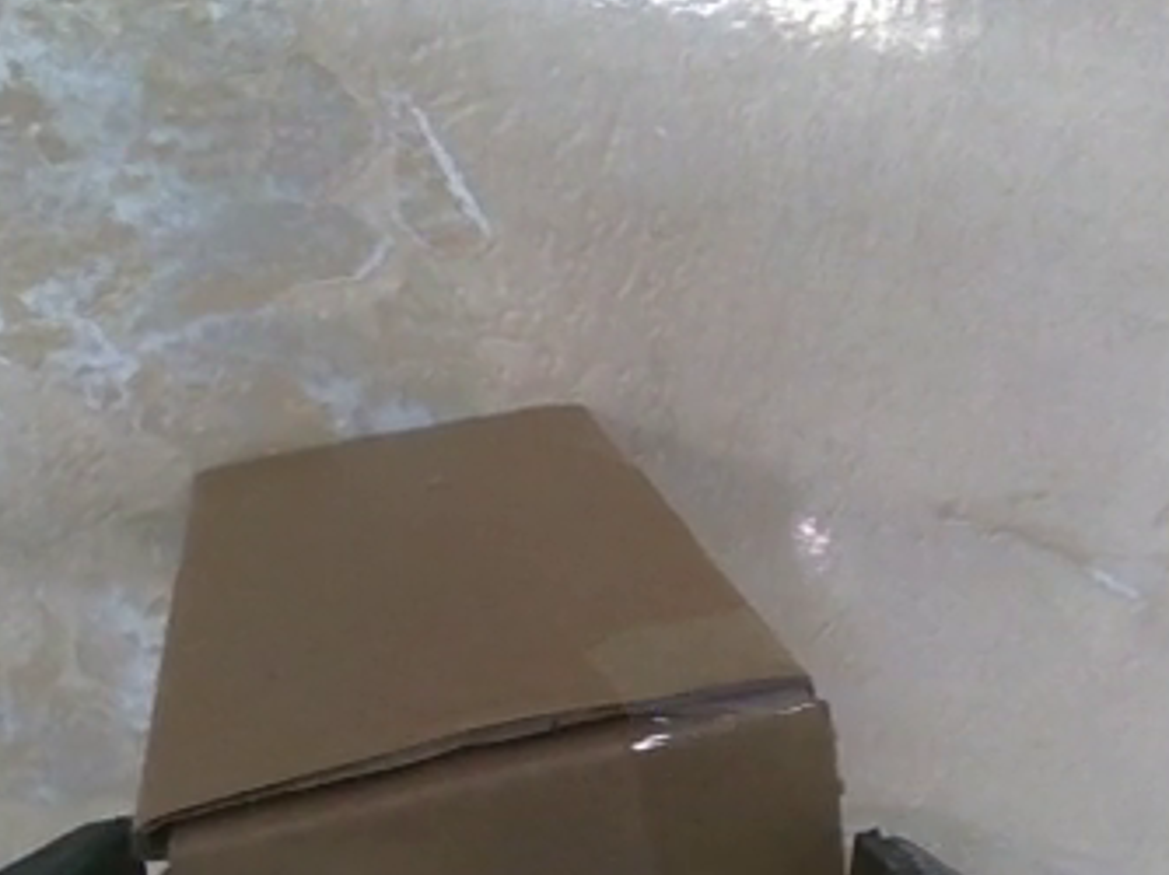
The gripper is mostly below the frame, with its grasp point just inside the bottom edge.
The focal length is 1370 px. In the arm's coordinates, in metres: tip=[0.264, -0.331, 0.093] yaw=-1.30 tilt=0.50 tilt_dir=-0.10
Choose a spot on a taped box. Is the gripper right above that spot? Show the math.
Taped box: pixel (491, 799)
Where the gripper would land: (496, 859)
Error right in the image: about -0.004 m
Error up in the image: about 0.021 m
Image right, in the arm's axes = (cos(yaw), sin(yaw)) = (cos(-1.30), sin(-1.30)) = (0.267, -0.964)
Image up, in the arm's axes = (-sin(yaw), cos(yaw)) = (0.964, 0.267)
Move = error right * image right + error up * image up = -0.004 * (0.267, -0.964) + 0.021 * (0.964, 0.267) = (0.019, 0.009) m
Goal = tip + move = (0.264, -0.331) + (0.019, 0.009) = (0.283, -0.322) m
Length of the move = sqrt(0.019^2 + 0.009^2) = 0.021 m
Lined up (within 0.02 m)? 0.021 >= 0.02, so no
